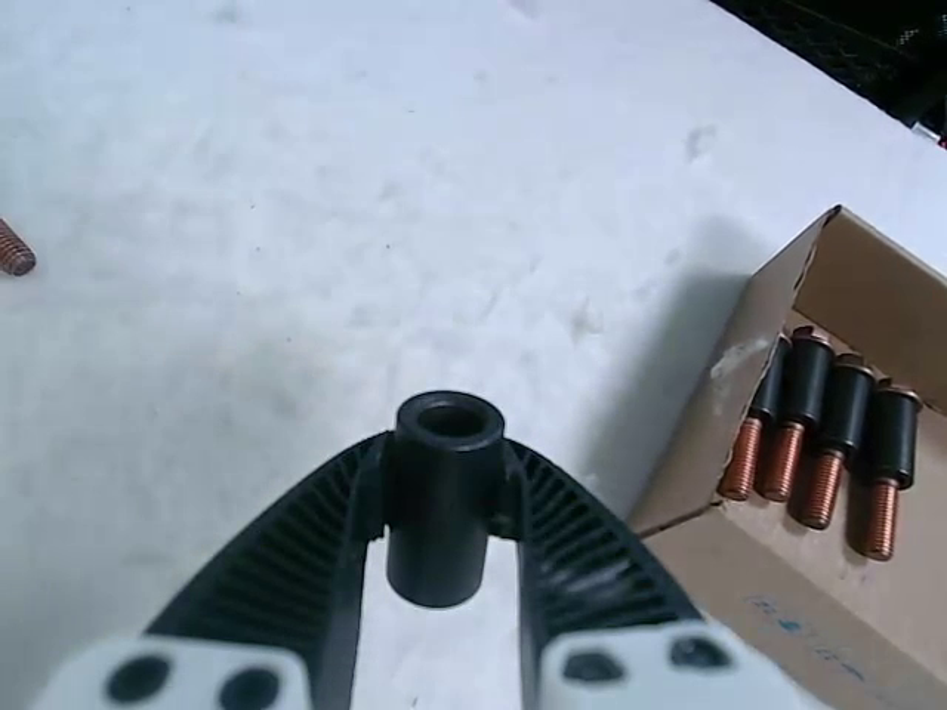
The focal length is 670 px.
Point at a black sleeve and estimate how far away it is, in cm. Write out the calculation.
Pixel: (441, 511)
Edge pixels: (447, 390), (456, 605)
Size in the image = √((456 − 447)² + (605 − 390)²) = 215 px
Real size ≈ 4.2 cm
Distance = focal length × real size / size in the image = 670 × 4.2 / 215 = 13.1 cm
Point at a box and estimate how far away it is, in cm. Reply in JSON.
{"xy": [770, 317], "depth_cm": 23.1}
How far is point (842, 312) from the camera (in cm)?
28.0
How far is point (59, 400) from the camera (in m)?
0.195
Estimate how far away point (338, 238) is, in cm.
24.6
